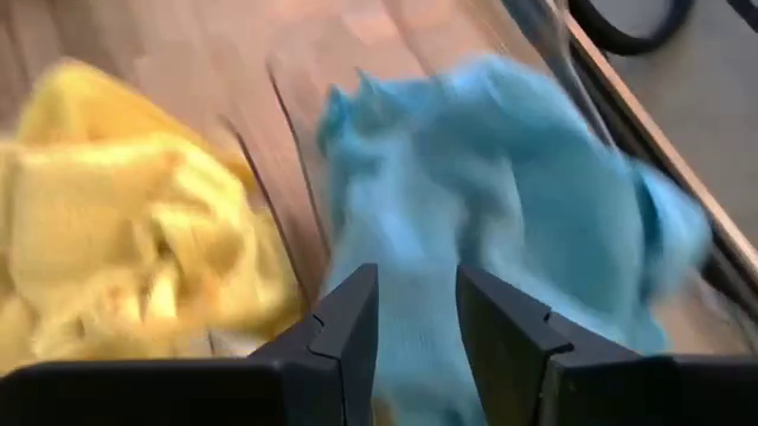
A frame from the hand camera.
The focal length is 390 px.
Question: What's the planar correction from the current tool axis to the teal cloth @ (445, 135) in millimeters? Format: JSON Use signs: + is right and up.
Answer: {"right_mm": 21, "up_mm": 24}

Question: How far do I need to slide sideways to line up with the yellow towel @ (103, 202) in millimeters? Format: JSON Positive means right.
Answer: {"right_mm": -149}

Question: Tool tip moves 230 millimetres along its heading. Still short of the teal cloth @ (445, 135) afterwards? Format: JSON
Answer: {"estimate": false}

